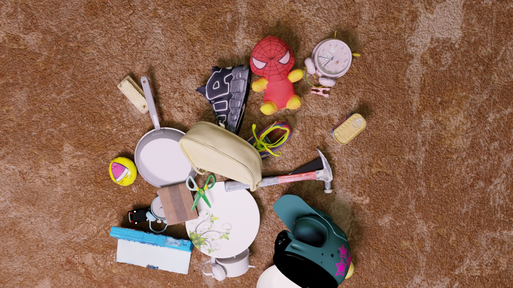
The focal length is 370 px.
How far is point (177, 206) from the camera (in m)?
1.095
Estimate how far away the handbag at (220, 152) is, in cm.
103.6
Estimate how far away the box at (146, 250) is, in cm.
116.3
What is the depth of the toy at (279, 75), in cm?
104.5
